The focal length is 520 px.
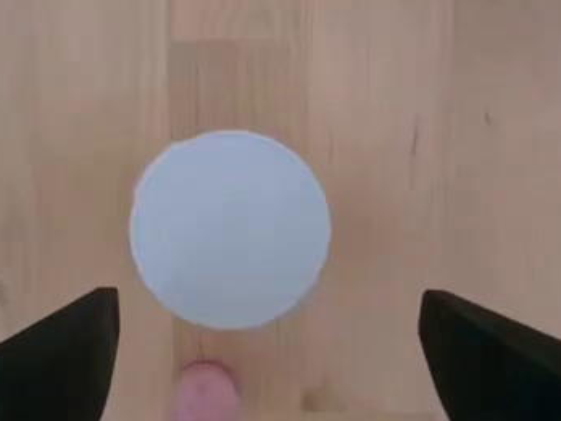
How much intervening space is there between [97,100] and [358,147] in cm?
9.0

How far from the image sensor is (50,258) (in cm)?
17.5

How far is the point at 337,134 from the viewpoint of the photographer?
7.04 inches

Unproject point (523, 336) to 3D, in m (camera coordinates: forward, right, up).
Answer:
(0.086, 0.038, -0.020)

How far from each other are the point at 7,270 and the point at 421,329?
0.141 m

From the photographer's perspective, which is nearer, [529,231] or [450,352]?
[450,352]

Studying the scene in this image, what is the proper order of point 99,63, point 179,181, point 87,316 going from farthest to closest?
point 99,63 → point 179,181 → point 87,316

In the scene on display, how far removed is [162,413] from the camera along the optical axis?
0.602ft

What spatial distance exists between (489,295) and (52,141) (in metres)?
0.160

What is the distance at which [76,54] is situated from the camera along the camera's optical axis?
0.557 ft

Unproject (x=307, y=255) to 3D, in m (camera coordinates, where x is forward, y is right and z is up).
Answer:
(0.115, 0.005, -0.010)

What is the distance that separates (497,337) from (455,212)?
0.344ft

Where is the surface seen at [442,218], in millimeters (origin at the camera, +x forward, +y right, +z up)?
(184, 54, -3)

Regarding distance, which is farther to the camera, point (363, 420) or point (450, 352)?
point (363, 420)

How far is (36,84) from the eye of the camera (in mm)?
169

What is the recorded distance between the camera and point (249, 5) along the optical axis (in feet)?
0.567

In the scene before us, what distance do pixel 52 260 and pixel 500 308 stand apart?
6.18 inches

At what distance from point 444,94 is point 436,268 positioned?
5.9 cm

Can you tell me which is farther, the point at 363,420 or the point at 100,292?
the point at 363,420

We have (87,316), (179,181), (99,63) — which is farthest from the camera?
(99,63)

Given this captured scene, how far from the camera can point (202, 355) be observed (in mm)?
183

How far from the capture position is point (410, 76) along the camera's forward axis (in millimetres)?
179

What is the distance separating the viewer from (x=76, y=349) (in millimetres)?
79
